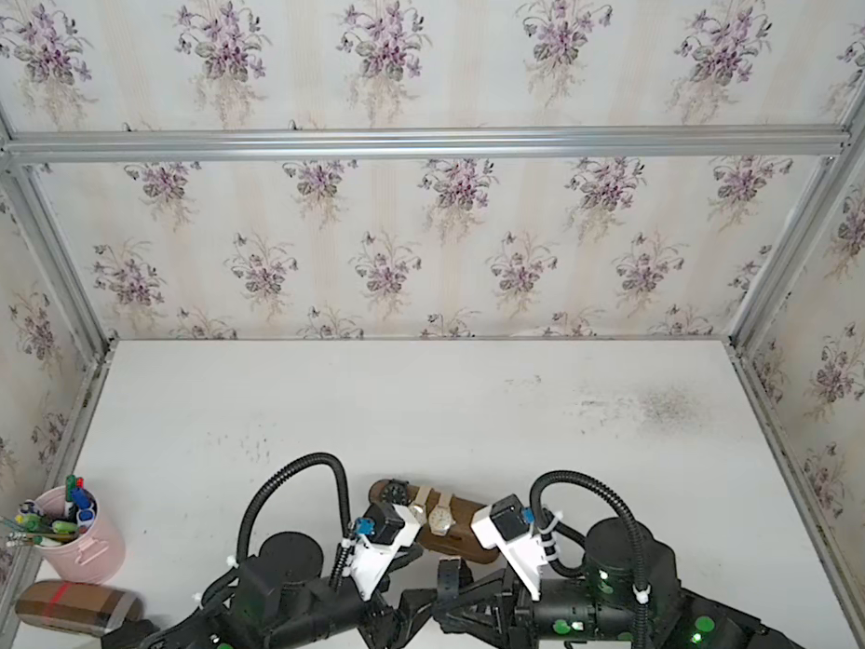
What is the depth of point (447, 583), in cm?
66.8
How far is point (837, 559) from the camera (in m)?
0.998
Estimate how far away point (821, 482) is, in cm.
107.0
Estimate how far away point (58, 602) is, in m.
0.868
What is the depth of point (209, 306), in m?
1.192
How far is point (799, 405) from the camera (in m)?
1.123
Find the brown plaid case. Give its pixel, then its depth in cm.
(74, 606), 86.6 cm
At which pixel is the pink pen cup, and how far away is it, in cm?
(66, 523), 84.1 cm
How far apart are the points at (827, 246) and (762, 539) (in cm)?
46.2
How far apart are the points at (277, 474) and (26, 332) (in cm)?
71.5
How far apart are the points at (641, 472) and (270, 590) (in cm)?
71.2
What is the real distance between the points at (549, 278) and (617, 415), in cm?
26.2
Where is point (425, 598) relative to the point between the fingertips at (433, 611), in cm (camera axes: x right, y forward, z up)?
-0.7, -0.1, 1.3
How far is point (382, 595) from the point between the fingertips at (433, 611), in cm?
5.3
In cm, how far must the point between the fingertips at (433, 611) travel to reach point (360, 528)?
12.6
